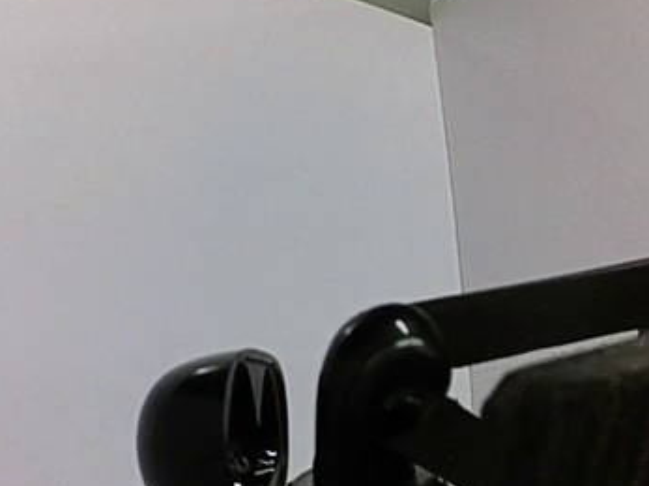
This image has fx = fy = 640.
Q1. Does pixel (171, 171) fall at a range of less than 400 millimetres from the camera?
A1. No

Q2. Does pixel (62, 385) fall at a range of less than 380 millimetres from the camera?
A2. No

Q3. Does pixel (625, 27) fall at a range of less than 320 millimetres from the camera?
A3. No

Q4. Does pixel (601, 113) fall at a range of less than 350 millimetres from the camera?
A4. No

